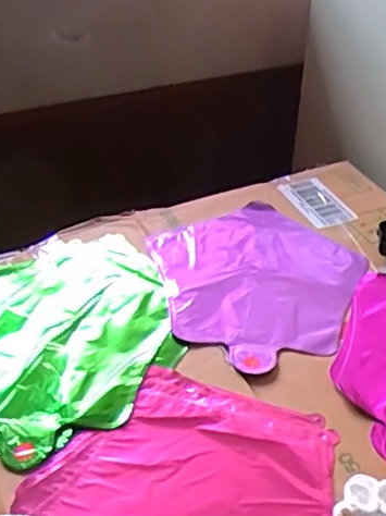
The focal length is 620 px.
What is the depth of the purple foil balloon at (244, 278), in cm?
66.3
